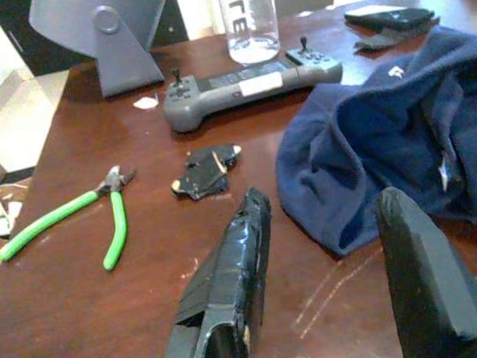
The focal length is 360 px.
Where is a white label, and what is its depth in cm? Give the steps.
Position in the image: (269, 81)
Endpoints: (240, 90), (282, 78)
Span in pixels = sqrt((282 - 240)^2 + (90 - 78)^2) = 44 px
Actual span: about 4.7 cm
Depth = focal length * actual span / span in pixels = 360 * 4.7 / 44 = 38.5 cm
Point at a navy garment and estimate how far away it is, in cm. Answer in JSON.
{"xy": [473, 110], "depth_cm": 21.7}
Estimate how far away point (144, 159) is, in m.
0.364
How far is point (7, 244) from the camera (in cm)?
28.3
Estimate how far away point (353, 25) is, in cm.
56.8
